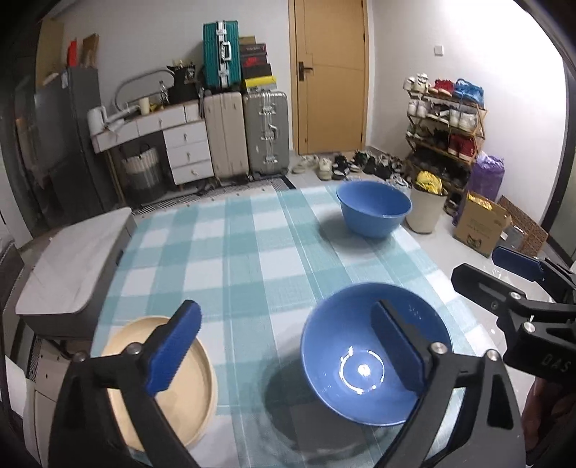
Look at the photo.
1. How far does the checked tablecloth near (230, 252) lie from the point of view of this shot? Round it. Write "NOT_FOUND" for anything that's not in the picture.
It's about 18 inches away.
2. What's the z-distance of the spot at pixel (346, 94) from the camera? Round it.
It's about 80 inches away.
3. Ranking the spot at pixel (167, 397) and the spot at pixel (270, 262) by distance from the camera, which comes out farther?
The spot at pixel (270, 262) is further.
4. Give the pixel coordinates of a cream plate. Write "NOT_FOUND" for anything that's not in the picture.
(180, 389)
